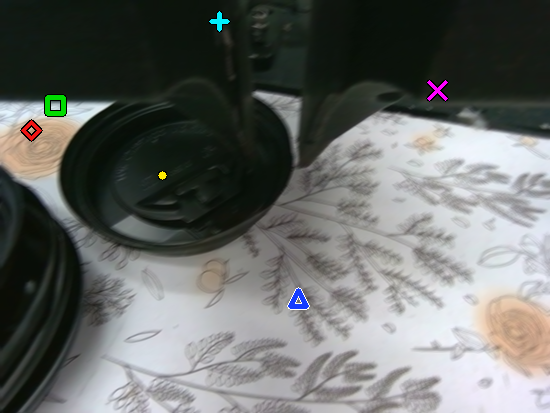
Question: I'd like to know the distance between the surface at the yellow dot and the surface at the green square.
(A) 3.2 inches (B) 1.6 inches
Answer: (A) 3.2 inches

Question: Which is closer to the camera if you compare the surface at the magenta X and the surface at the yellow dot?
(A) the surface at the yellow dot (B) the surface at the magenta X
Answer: (B) the surface at the magenta X

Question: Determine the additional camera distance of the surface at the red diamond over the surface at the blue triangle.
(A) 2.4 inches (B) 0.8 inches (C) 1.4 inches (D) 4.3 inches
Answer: (C) 1.4 inches

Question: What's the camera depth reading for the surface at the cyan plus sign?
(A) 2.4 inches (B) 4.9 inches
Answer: (A) 2.4 inches

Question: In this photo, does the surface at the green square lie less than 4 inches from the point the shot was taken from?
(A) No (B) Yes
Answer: (A) No

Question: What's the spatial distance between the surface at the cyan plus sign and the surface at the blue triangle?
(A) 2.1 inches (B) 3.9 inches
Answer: (B) 3.9 inches

